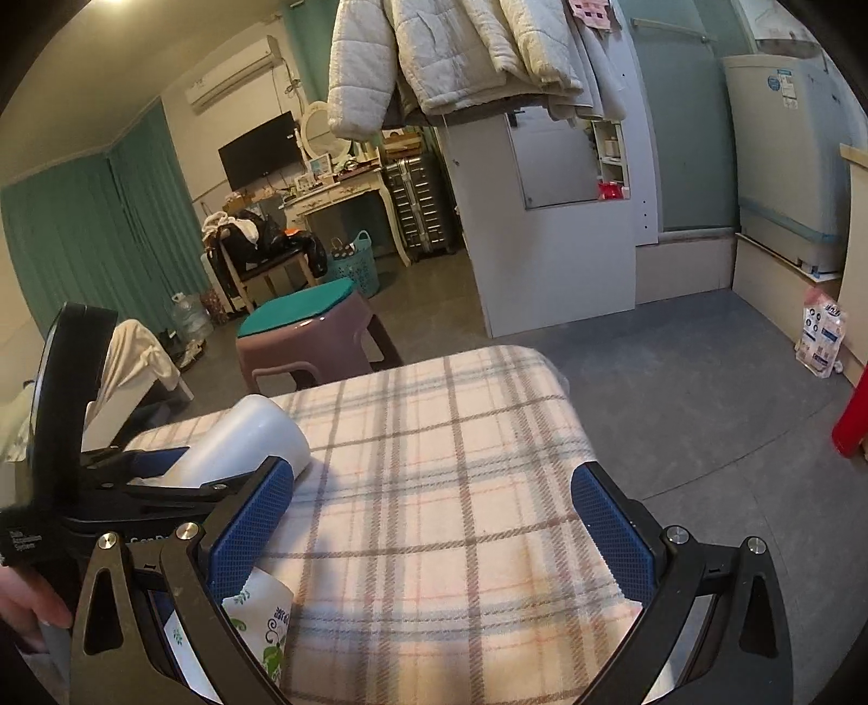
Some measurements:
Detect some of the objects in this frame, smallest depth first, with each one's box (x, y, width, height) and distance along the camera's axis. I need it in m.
1. plastic stool: [237, 279, 166, 114], 0.629 m
2. blue plastic basket: [328, 230, 52, 68], 1.823 m
3. white vanity table: [284, 102, 127, 164], 1.991 m
4. black flat screen television: [219, 112, 84, 78], 2.008 m
5. black suitcase: [386, 153, 71, 108], 2.055 m
6. plastic water jug: [171, 292, 43, 51], 2.267 m

